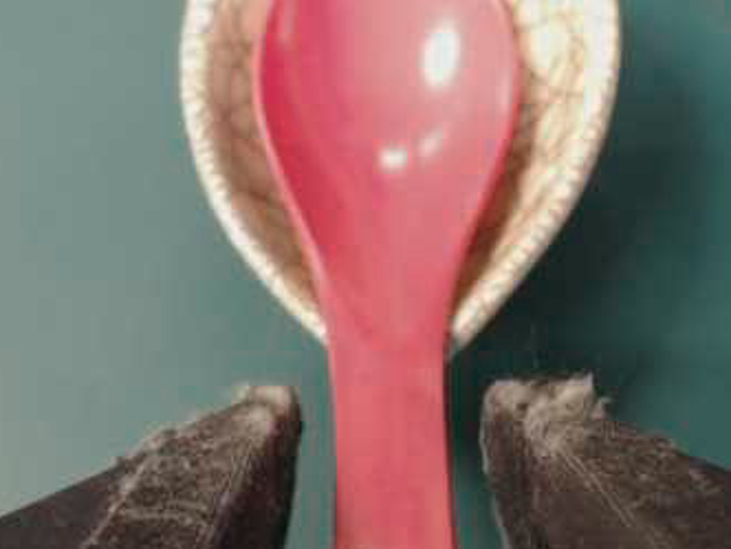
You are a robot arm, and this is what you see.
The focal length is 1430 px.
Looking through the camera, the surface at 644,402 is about 202 millimetres away.
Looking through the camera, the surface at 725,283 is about 211 millimetres away.
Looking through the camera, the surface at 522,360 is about 207 millimetres away.
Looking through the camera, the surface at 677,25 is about 237 millimetres away.
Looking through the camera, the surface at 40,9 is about 252 millimetres away.
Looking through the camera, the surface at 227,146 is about 205 millimetres away.
